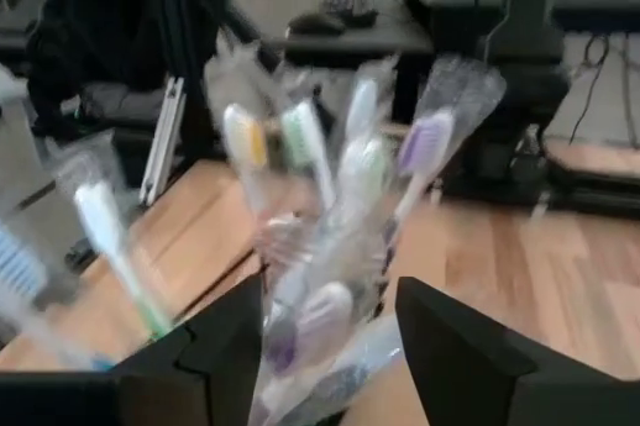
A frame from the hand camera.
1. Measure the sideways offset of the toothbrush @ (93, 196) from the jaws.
To be in line with the toothbrush @ (93, 196), the fingertips should slide 90 mm to the left.
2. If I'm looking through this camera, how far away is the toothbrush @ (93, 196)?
The toothbrush @ (93, 196) appears at a camera distance of 158 mm.
